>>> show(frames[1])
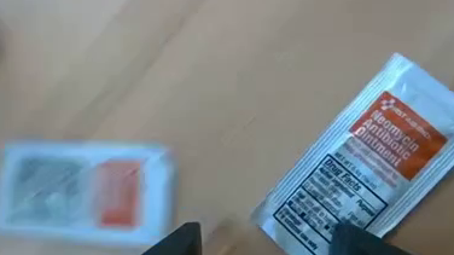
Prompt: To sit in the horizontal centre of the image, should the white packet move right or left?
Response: left

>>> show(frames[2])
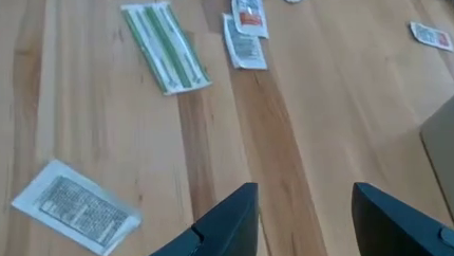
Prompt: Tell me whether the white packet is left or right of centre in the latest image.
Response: left

